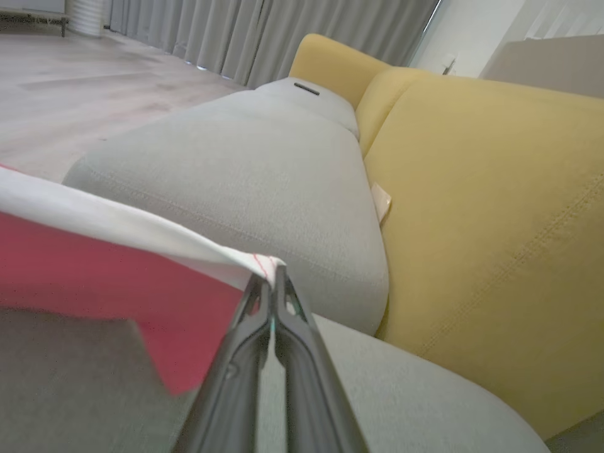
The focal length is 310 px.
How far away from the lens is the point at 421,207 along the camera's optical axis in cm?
61.2

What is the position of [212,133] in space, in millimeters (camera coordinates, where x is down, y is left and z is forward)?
(-190, 184, 636)

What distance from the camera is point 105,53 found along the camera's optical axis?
93.16 inches

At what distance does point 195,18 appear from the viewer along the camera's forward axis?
315.5 centimetres

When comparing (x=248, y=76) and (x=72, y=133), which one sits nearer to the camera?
(x=72, y=133)

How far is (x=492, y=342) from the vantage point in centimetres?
40.4

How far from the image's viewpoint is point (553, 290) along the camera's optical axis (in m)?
0.361

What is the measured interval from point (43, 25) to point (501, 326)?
357.6 cm

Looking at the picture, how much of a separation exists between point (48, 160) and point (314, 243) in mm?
996

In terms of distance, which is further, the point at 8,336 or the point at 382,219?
the point at 382,219

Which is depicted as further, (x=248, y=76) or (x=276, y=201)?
(x=248, y=76)

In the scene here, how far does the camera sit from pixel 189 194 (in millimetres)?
454

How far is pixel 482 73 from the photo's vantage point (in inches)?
57.01

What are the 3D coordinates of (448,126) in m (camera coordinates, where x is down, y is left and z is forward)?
(-0.204, -0.301, 0.686)

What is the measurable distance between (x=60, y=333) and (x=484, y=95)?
766 millimetres

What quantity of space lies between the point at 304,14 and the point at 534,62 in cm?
259.2

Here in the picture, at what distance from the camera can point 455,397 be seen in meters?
0.309

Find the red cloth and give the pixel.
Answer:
(24, 251)
